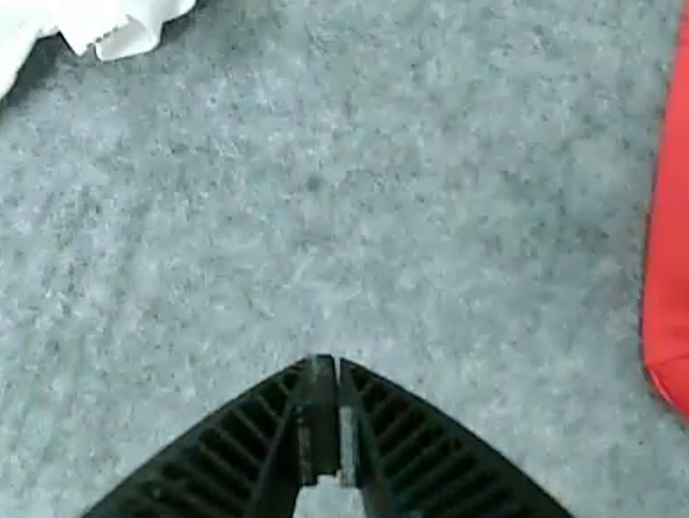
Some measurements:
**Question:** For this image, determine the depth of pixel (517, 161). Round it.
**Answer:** 8 in

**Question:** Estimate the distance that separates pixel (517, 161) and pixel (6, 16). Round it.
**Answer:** 5 in

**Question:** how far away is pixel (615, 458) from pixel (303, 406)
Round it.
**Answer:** 5 in

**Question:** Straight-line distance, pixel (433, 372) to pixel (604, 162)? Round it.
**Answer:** 3 in

